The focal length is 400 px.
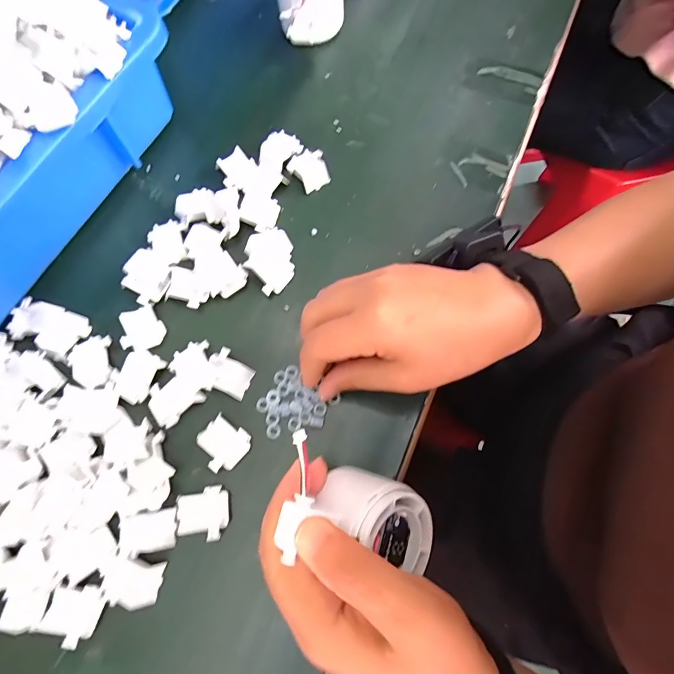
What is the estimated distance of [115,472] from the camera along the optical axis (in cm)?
25.4

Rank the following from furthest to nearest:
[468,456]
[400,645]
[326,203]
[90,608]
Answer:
[468,456] > [326,203] > [90,608] > [400,645]

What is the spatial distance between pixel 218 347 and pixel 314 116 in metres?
0.220

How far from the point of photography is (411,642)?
162mm

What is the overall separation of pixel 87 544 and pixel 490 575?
0.337 meters

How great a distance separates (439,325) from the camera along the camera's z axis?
21.8cm

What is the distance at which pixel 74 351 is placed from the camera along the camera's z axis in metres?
0.282

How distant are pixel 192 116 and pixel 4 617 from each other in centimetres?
39.2

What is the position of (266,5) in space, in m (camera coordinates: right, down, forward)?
(-0.068, -0.322, 0.384)

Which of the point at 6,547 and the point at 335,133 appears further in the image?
the point at 335,133

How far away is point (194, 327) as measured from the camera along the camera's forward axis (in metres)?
0.292

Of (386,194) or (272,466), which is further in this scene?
(386,194)

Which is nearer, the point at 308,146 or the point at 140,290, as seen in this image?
the point at 140,290

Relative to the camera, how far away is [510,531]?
387mm

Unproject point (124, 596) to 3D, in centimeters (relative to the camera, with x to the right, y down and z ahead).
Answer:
(-12.5, 15.3, 23.3)

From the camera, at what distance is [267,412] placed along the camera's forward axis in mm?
272

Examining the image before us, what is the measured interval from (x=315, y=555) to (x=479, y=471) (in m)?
0.293

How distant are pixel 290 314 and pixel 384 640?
0.669 feet

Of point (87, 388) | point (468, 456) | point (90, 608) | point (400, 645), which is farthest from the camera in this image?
point (468, 456)

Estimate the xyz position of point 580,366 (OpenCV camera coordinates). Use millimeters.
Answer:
(238, 29, 387)

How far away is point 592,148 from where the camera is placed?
0.650 metres

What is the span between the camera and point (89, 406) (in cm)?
27.3

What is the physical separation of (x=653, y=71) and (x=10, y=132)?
747mm
